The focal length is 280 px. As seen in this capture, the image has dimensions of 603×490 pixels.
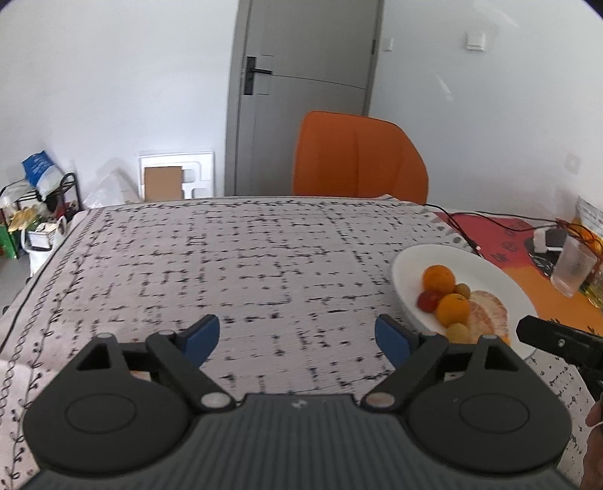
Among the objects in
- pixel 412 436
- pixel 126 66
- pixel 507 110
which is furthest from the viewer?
pixel 126 66

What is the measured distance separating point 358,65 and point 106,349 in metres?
1.887

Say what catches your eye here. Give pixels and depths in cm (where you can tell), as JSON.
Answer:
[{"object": "orange chair", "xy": [358, 158], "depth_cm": 82.4}, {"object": "ribbed glass", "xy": [571, 270]}]

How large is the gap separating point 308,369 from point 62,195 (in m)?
1.769

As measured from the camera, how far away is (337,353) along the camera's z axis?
0.786 feet

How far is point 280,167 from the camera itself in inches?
67.66

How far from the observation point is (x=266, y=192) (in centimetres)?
178.5

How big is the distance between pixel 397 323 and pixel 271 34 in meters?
1.700

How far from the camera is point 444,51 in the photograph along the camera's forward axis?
0.914 meters

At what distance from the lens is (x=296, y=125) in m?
1.595

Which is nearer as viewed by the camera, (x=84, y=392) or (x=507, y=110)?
(x=84, y=392)

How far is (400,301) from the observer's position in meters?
0.256

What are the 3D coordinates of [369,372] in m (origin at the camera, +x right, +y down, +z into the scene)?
(0.061, 0.106, 0.225)

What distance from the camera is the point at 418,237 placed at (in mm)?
457

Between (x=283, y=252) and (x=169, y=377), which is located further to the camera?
(x=283, y=252)

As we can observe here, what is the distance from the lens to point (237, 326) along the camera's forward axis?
0.252 metres

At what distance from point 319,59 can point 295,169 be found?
3.878 feet

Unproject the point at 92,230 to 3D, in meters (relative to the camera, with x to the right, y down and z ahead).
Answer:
(-0.327, -0.035, 0.354)
